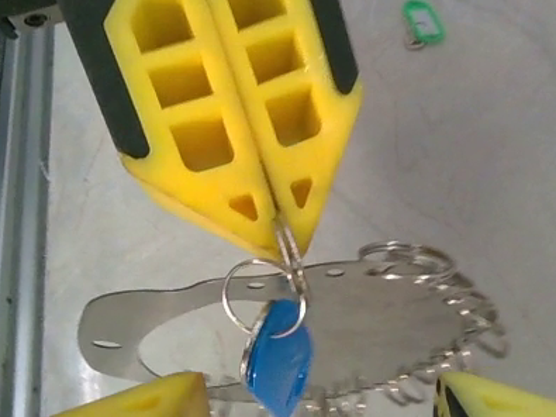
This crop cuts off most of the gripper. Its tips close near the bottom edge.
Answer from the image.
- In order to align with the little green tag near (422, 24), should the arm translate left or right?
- Right.
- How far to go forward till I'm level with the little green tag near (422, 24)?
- Approximately 36cm.
